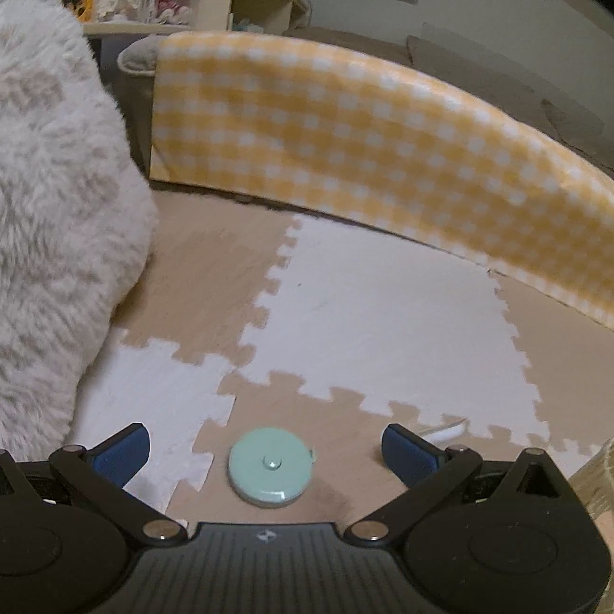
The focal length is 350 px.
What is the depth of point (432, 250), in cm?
43.2
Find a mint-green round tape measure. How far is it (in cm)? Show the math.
Pixel: (270, 463)
Edges: (228, 459), (311, 476)
Size in pixels = √((311 − 228)² + (476 − 459)²) = 85 px
Actual size ≈ 4.8 cm
Depth = focal length × actual size ÷ size in pixels = 350 × 4.8 ÷ 85 = 19.8 cm
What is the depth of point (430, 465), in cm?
9.8
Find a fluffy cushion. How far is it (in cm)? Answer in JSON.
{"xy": [23, 214], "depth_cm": 13.4}
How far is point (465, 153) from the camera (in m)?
0.319
